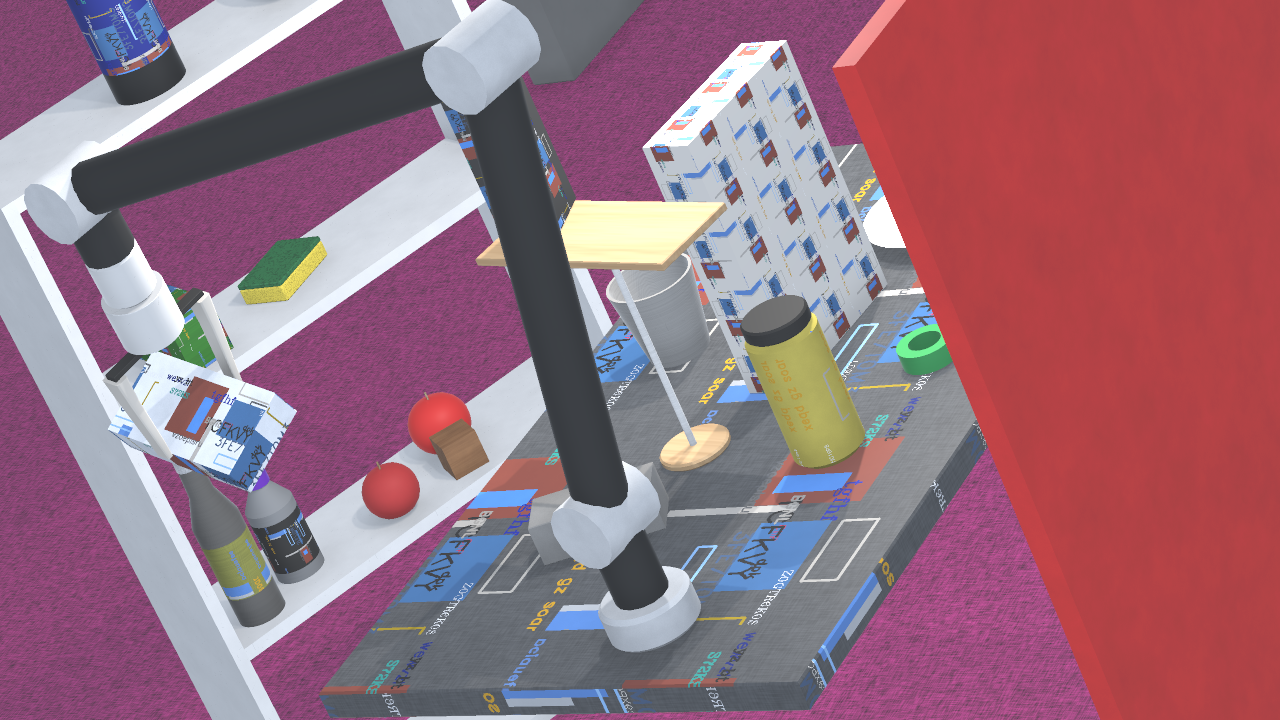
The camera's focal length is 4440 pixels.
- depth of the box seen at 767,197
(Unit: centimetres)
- Around 407 centimetres.
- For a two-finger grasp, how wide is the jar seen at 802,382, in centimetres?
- Around 7 centimetres.
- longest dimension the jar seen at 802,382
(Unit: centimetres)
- Around 16 centimetres.
